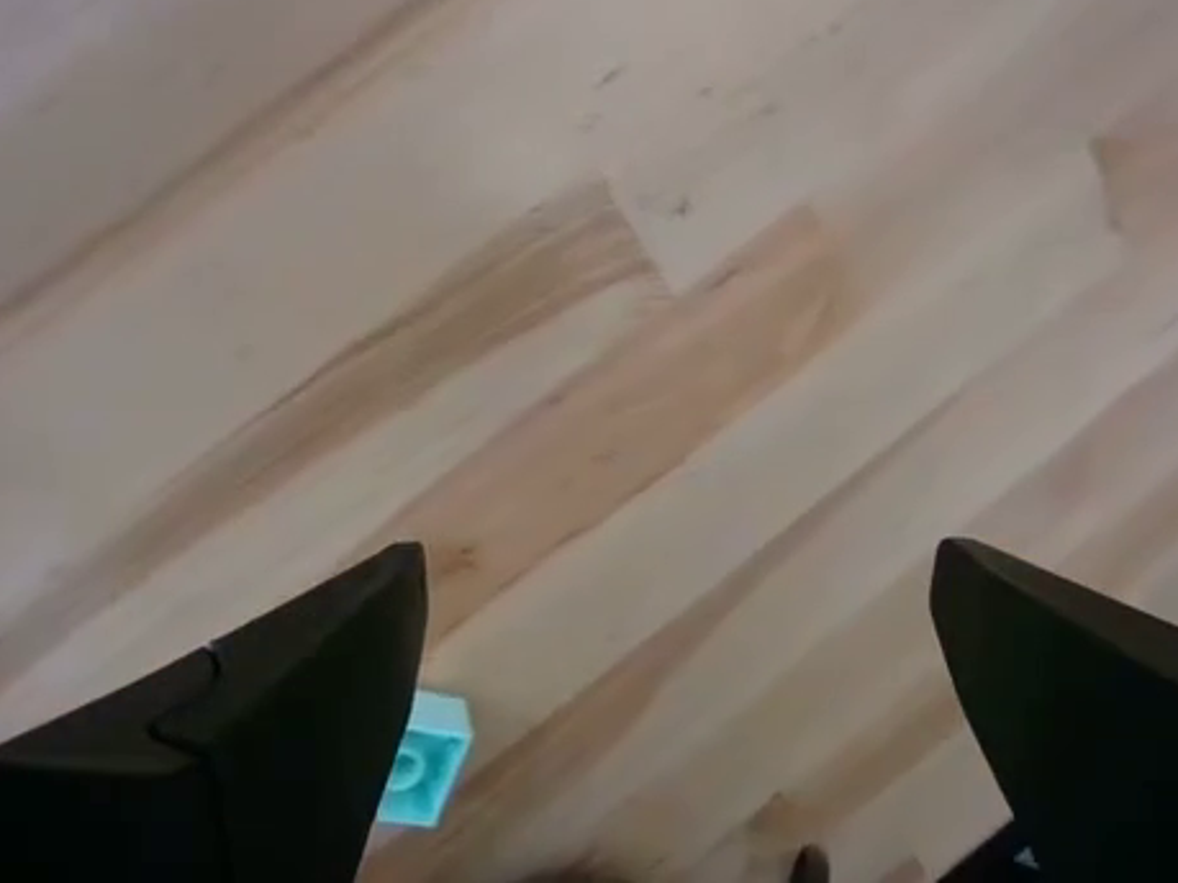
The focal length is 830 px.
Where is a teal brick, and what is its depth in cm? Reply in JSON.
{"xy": [424, 761], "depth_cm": 23.7}
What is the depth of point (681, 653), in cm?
27.6
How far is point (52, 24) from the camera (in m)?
0.182
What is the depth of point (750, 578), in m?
0.276
